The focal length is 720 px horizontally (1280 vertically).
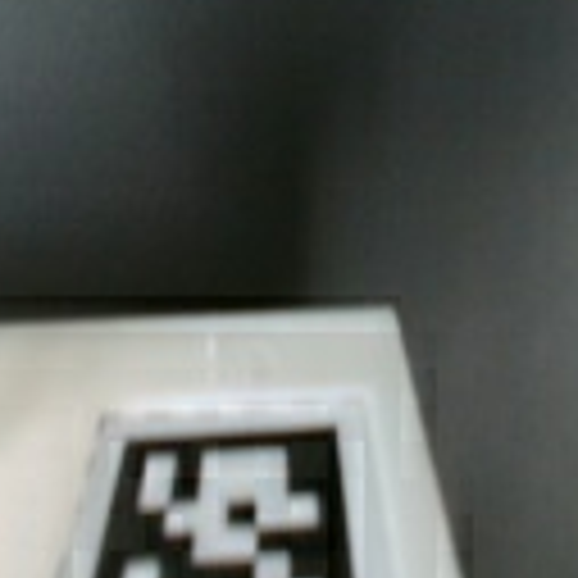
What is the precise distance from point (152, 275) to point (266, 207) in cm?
1.8

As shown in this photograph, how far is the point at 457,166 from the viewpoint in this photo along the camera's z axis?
0.107 meters

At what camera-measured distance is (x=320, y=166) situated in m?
0.106

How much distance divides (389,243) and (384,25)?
0.019 metres

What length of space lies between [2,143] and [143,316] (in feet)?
0.080

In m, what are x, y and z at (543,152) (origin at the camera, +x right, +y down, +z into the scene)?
(0.038, -0.011, 0.107)

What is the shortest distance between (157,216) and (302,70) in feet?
0.081

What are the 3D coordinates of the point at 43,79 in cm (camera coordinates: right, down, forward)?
(-3.5, -1.7, 10.3)

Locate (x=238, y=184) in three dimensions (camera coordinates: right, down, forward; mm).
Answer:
(-7, -9, 107)

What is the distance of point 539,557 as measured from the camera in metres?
0.121

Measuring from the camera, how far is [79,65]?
102mm

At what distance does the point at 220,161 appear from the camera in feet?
0.347

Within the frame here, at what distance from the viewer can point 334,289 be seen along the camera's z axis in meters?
0.110

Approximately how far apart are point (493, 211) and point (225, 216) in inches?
1.60

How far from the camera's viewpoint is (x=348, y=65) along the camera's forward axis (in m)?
0.104

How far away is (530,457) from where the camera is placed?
0.384 ft

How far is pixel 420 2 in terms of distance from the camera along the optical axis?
102 millimetres
